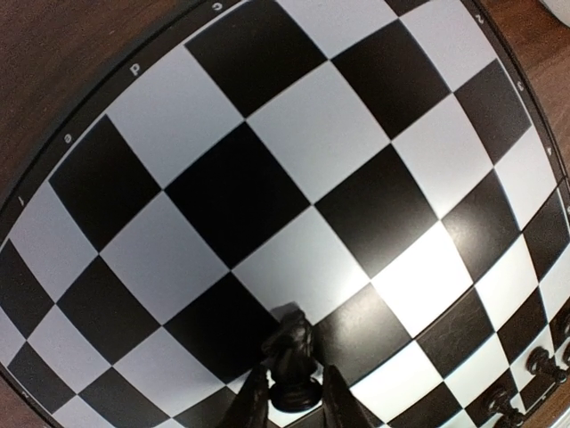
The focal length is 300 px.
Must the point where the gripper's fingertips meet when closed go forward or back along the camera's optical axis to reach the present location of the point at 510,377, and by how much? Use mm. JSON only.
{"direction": "forward", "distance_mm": 21}

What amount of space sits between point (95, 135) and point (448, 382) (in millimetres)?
166

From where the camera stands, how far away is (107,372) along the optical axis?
9.1cm

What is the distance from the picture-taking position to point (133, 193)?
0.082m

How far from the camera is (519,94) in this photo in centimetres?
9.0

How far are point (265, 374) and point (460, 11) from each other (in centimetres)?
14.7

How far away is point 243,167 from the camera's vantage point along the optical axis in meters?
0.084

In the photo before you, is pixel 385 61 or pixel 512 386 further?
pixel 512 386

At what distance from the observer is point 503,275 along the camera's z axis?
10.2cm

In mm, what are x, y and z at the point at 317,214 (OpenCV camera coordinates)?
(7, -2, 89)

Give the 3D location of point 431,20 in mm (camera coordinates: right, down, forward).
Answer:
(49, -72, 82)

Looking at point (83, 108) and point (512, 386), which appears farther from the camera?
point (512, 386)

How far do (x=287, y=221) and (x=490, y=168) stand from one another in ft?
0.253

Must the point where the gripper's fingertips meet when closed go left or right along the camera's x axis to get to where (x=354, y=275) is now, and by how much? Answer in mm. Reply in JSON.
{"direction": "right", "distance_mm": 18}

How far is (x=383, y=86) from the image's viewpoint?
8.4 cm

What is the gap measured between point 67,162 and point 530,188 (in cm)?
17.2

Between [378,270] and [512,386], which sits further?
[512,386]

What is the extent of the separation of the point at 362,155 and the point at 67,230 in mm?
99

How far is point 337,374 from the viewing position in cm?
8.3

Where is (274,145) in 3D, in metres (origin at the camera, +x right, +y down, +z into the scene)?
(-0.005, -0.022, 0.084)

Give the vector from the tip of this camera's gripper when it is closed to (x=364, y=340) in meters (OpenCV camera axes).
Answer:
(0.024, -0.012, 0.005)

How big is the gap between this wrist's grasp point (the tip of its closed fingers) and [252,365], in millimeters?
16

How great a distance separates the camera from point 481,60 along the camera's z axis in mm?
86

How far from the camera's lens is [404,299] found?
0.318 ft

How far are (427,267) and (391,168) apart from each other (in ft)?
0.120
